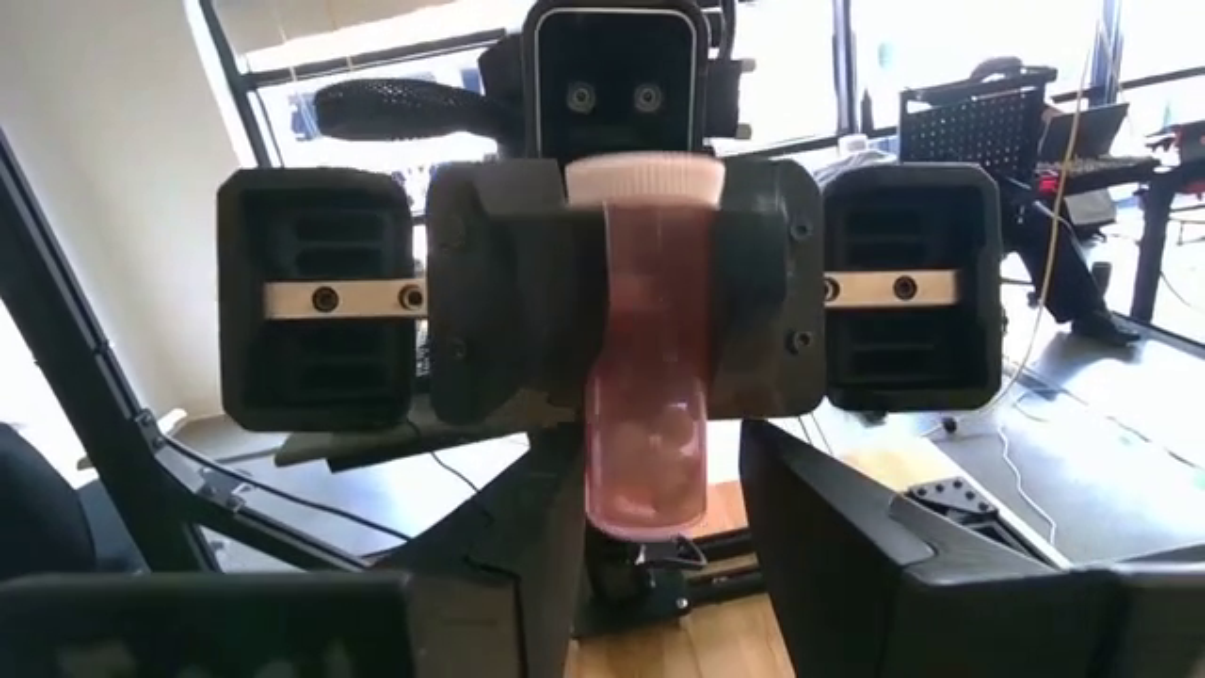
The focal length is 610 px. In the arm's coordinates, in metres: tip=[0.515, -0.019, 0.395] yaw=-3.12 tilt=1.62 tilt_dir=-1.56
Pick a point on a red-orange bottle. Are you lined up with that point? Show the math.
Red-orange bottle: pixel (644, 424)
Where the gripper would land if lowered vertically: (682, 496)
Offset right in the image ≈ -0.005 m
Offset up in the image ≈ 0.008 m
Image right, in the arm's axes = (cos(yaw), sin(yaw)) = (cos(-3.12), sin(-3.12)) = (-1.000, -0.022)
Image up, in the arm's axes = (-sin(yaw), cos(yaw)) = (0.022, -1.000)
Move = offset right × image right + offset up × image up = -0.005 × (-1.000, -0.022) + 0.008 × (0.022, -1.000) = (0.005, -0.008) m
Goal = tip + move = (0.515, -0.019) + (0.005, -0.008) = (0.520, -0.027) m
Length of the move = √(0.005² + (-0.008)²) = 0.009 m
Lined up (within 0.02 m)? 0.009 < 0.02, so yes
